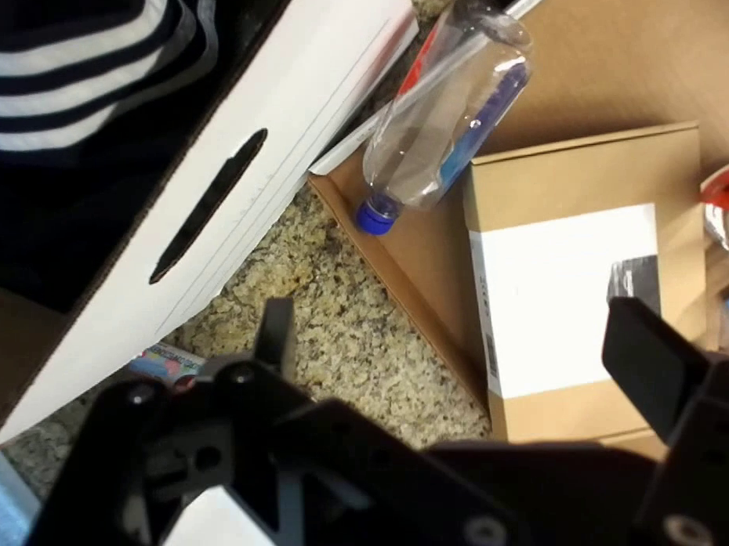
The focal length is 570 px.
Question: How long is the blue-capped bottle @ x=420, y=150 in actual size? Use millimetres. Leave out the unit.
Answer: 183

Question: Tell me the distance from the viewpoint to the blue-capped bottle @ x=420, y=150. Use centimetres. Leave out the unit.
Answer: 38.8

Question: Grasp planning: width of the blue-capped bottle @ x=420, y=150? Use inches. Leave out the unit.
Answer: 2.6

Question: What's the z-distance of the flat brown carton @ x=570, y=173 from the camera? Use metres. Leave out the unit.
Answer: 0.400

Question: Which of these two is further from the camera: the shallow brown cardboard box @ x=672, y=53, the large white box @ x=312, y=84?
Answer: shallow brown cardboard box

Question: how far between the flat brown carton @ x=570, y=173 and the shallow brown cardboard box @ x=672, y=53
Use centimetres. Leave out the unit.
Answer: 11.9

